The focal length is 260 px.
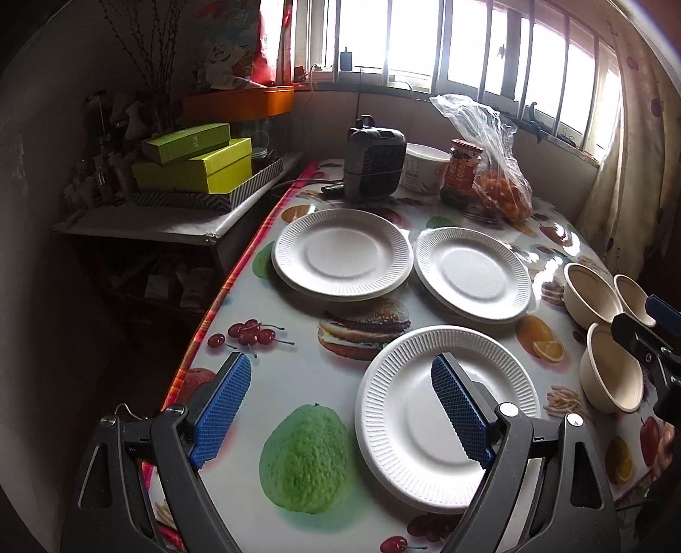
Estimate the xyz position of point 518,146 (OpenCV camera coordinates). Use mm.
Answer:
(534, -414, 563)

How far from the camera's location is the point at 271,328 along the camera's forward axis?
0.252m

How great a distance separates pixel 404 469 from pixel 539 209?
72.7 cm

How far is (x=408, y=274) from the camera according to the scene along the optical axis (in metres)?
0.319

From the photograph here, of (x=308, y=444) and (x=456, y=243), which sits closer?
(x=308, y=444)

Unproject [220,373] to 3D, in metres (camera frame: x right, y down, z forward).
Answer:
(-0.046, 0.034, 0.091)

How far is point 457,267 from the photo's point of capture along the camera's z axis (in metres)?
0.324

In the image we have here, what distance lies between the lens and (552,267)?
35.6 cm

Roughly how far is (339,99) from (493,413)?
2.582 feet

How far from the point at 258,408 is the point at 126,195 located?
2.205ft

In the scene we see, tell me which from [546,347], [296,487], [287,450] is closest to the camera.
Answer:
[296,487]

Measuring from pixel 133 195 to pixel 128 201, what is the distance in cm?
7.0

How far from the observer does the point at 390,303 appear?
0.284 m

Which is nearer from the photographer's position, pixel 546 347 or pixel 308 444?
pixel 308 444

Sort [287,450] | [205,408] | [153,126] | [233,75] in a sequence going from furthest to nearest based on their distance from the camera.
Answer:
[153,126], [233,75], [287,450], [205,408]

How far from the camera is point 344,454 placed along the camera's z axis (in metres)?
0.169

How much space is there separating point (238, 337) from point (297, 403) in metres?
0.089

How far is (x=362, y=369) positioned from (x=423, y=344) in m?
0.062

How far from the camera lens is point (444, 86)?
57.4 cm

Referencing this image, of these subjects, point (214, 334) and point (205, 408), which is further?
point (214, 334)

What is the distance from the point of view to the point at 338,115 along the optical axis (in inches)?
25.11

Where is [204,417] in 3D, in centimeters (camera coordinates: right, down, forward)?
(-4.2, 4.2, 6.7)

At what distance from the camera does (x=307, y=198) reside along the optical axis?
0.455m
